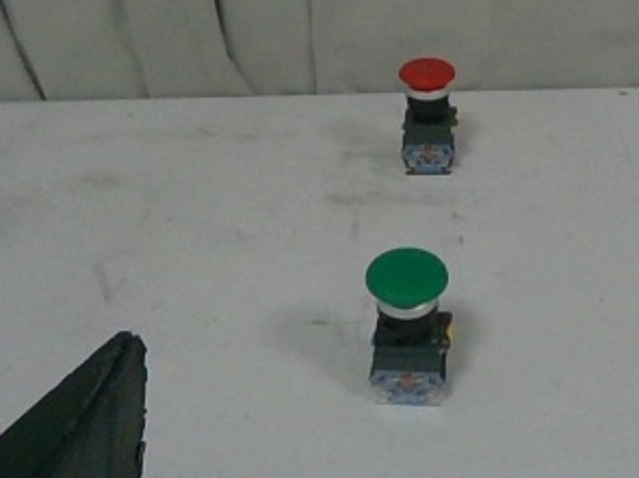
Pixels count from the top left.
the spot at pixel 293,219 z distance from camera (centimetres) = 57.2
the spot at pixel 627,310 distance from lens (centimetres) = 47.5
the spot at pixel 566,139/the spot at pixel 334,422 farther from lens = spot at pixel 566,139
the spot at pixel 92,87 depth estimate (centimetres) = 71.4
